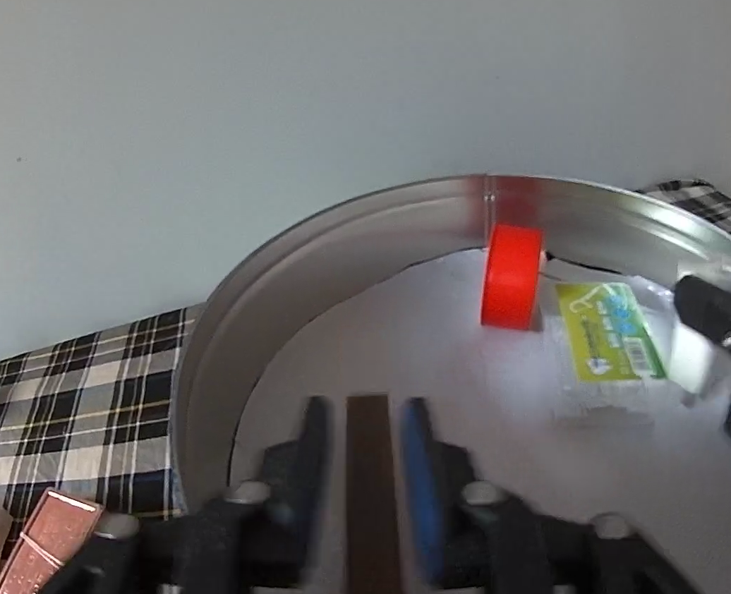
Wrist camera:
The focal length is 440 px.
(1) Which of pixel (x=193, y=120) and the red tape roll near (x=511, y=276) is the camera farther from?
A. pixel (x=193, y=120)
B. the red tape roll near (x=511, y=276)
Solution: A. pixel (x=193, y=120)
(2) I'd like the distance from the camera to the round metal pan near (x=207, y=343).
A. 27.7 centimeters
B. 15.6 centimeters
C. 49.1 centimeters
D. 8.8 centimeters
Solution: B. 15.6 centimeters
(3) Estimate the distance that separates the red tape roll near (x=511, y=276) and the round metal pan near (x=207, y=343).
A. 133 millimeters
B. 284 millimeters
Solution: A. 133 millimeters
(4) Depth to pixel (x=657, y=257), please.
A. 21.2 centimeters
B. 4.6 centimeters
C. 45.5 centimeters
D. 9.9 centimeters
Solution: A. 21.2 centimeters
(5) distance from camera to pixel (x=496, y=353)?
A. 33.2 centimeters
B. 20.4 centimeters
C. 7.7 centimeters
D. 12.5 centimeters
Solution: B. 20.4 centimeters
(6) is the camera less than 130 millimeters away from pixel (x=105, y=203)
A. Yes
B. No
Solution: B. No
